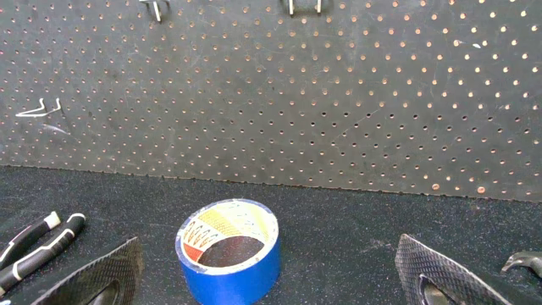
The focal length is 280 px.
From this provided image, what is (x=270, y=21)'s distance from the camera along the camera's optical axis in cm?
29.8

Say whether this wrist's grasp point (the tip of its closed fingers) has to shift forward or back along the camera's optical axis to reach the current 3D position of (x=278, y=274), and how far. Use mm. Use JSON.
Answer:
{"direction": "forward", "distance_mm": 165}

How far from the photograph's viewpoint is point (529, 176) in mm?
318

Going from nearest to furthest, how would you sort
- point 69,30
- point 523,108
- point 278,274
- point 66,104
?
point 278,274 → point 523,108 → point 69,30 → point 66,104

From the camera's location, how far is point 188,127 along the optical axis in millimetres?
373

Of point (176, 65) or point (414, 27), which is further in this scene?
point (176, 65)

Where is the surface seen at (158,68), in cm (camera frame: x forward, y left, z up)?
(34.5, 13.8, 10.9)

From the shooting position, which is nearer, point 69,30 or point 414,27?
point 414,27

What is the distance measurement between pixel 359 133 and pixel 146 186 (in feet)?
0.992

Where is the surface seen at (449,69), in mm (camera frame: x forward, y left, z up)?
(286, -187, 89)

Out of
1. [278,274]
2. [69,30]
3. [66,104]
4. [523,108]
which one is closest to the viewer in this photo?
[278,274]

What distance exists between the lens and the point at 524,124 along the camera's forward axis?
0.295 m

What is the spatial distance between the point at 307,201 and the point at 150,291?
19.9 centimetres

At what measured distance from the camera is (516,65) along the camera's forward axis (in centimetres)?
27.3

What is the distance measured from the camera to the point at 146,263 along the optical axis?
0.284 m

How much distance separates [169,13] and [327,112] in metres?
0.213

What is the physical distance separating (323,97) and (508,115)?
196 millimetres

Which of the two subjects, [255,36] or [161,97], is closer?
[255,36]

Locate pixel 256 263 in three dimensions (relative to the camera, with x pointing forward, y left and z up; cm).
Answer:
(22.2, 1.1, -8.7)

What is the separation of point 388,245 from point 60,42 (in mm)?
465

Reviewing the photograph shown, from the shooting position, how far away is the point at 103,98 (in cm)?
37.8

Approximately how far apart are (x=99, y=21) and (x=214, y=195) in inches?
10.13

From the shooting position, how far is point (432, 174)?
0.338 meters

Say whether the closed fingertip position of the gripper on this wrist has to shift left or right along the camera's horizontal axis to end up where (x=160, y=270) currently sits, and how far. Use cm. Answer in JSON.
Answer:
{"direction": "left", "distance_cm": 10.9}

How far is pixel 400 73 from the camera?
296 millimetres

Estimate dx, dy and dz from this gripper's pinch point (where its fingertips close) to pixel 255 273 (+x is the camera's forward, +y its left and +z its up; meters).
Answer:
(0.126, 0.012, -0.066)

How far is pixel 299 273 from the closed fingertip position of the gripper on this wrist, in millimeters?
187
